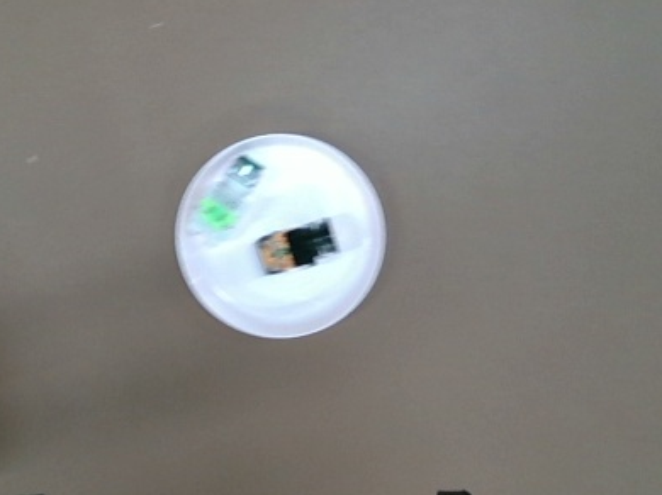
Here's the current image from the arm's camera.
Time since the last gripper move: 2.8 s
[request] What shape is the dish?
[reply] Round
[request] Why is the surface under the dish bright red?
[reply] It isn't red; it's brownish-grey.
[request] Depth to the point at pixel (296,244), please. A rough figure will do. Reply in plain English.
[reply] It's about 60 centimetres away.
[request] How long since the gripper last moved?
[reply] 2.8 s
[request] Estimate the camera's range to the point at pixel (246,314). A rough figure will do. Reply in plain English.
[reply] 61 centimetres.
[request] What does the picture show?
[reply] A round, whitish dish holding two small, blurry objects sits on a plain brownish-grey surface.
